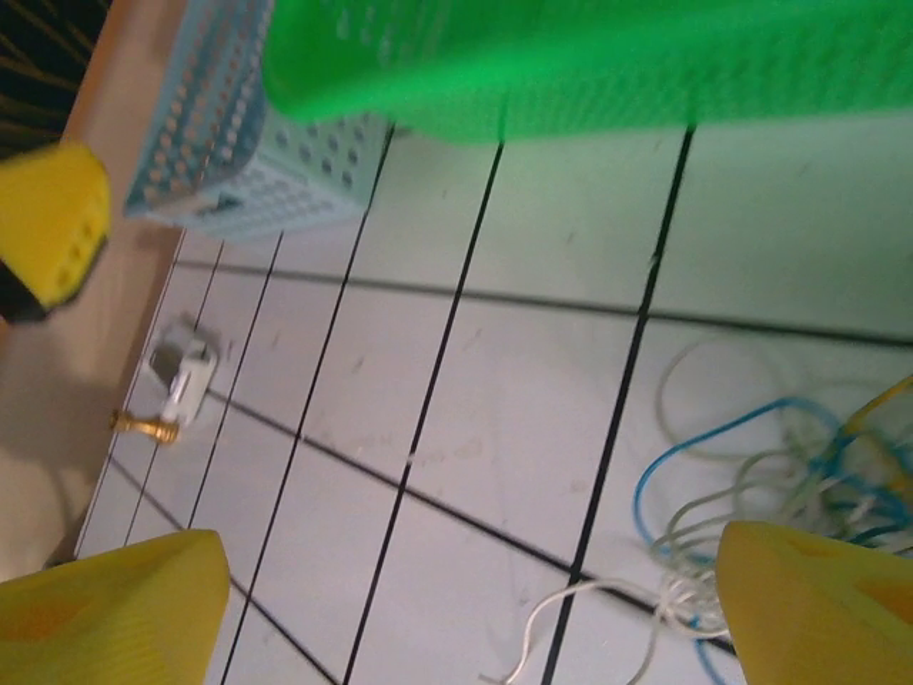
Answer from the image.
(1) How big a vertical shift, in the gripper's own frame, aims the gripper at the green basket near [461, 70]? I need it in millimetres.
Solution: up: 72mm
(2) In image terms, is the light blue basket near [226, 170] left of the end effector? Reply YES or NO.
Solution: YES
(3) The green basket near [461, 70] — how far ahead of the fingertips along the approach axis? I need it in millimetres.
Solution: 118mm
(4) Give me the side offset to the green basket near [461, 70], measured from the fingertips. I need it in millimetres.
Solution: left: 1mm
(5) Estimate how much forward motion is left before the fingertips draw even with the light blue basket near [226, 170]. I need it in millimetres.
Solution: 248mm
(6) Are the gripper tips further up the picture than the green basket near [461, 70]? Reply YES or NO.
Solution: NO
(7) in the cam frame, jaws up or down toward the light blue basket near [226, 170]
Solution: up
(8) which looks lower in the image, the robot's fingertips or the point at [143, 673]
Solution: the point at [143, 673]
